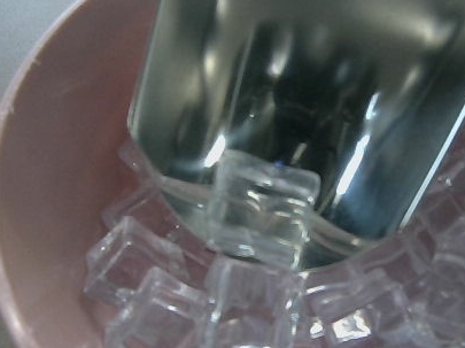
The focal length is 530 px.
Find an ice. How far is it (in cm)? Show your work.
Pixel: (254, 229)
Edge pixels: (212, 197), (310, 220)
Size in the image = √((310 − 212)² + (220 − 197)²) = 101 px
Real size ≈ 3.2 cm
Depth = focal length × real size ÷ size in the image = 530 × 3.2 ÷ 101 = 16.8 cm
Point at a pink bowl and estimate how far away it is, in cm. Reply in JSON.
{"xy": [52, 174], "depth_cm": 17.7}
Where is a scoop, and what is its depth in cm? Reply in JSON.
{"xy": [327, 38], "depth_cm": 16.2}
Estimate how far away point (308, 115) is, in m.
0.171
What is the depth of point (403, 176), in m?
0.161
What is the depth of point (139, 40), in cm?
19.9
